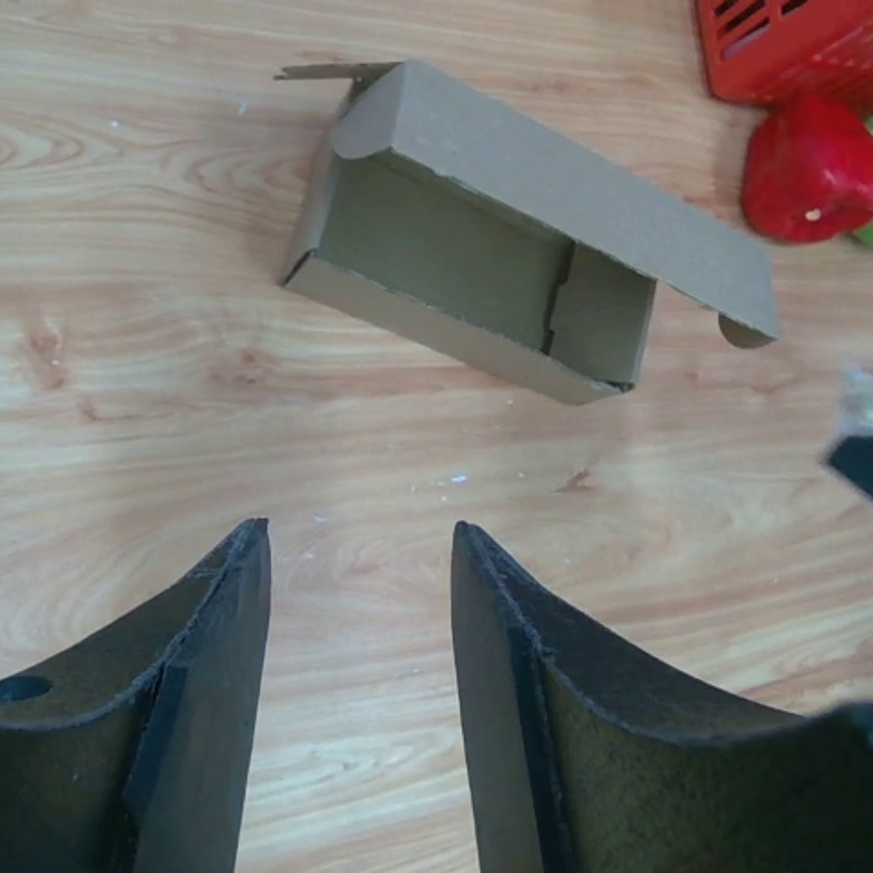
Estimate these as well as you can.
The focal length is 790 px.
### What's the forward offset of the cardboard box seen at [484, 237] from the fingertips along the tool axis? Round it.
0.29 meters.

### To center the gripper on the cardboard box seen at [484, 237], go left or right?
Right.

